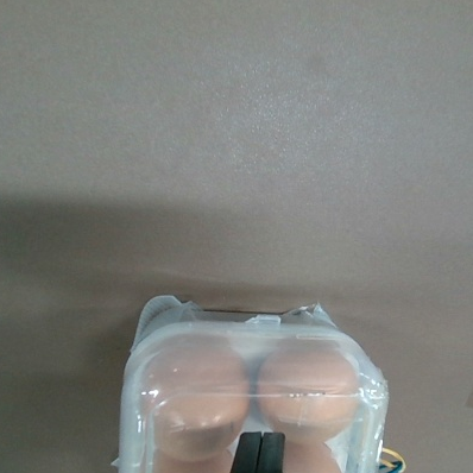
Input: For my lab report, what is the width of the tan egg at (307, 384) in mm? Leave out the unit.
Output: 38
